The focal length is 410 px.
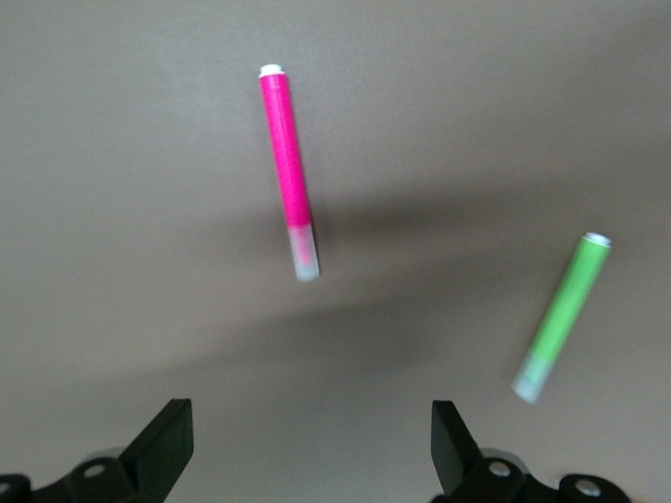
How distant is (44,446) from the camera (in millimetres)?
297

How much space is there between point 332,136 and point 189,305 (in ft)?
0.476

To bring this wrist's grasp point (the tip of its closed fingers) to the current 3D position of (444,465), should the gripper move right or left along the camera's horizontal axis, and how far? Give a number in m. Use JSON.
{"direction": "right", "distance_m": 0.045}

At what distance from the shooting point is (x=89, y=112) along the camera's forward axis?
232 millimetres

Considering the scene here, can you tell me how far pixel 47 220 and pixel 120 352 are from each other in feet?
0.321

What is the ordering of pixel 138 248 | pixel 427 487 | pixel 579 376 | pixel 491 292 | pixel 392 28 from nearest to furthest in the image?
1. pixel 392 28
2. pixel 138 248
3. pixel 491 292
4. pixel 579 376
5. pixel 427 487

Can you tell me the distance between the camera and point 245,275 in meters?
0.268

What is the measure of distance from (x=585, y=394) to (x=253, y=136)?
0.312 meters

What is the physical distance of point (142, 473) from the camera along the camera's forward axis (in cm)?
11.4

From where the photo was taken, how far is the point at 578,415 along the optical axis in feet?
1.052

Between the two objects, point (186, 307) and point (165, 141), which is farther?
point (186, 307)

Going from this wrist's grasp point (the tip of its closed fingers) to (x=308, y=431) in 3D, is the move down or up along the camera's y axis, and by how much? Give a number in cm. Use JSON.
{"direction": "down", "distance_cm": 7.1}

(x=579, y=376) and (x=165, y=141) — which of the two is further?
(x=579, y=376)

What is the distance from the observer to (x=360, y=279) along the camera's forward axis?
27.3cm

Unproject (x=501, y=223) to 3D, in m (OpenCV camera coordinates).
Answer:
(0.108, -0.021, 0.268)

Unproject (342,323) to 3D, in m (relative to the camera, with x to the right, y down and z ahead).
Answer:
(0.002, 0.047, 0.282)

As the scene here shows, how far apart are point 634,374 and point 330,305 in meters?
0.244

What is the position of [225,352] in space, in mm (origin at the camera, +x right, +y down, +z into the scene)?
(-79, 68, 283)

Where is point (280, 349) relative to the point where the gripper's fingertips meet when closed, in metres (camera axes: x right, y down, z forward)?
(-0.031, 0.003, 0.121)

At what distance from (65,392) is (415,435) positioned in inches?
10.19

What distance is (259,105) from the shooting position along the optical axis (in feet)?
0.783

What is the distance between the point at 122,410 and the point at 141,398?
0.017 m

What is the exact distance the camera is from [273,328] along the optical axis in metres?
0.280

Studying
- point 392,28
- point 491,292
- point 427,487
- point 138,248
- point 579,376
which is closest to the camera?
point 392,28

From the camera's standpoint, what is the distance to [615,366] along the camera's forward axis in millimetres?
308

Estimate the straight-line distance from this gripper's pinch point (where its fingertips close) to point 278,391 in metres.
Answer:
0.140

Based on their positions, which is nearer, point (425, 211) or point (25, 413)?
point (425, 211)
